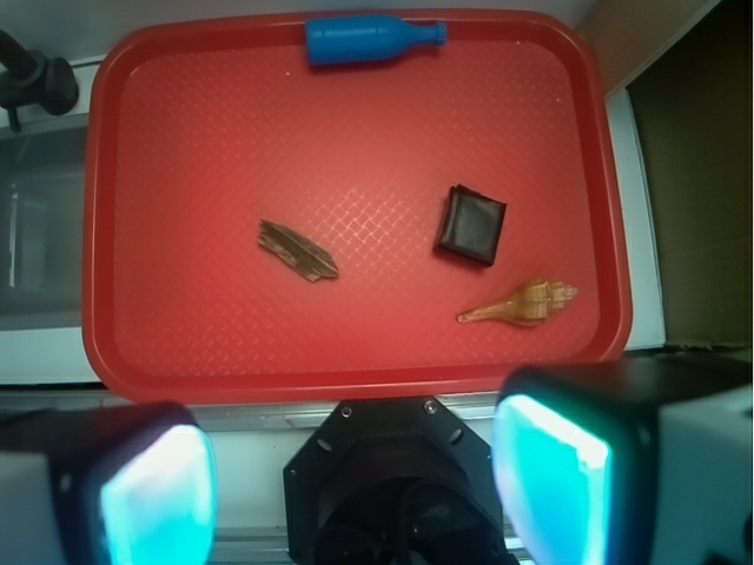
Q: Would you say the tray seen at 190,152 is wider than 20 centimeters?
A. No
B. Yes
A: B. Yes
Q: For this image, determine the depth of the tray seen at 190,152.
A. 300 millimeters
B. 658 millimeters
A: A. 300 millimeters
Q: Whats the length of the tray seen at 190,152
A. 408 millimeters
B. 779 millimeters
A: A. 408 millimeters
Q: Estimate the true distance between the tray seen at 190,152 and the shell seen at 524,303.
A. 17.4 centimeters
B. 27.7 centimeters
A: B. 27.7 centimeters
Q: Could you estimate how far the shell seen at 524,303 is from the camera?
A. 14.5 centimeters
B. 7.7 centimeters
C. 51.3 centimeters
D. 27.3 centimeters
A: D. 27.3 centimeters
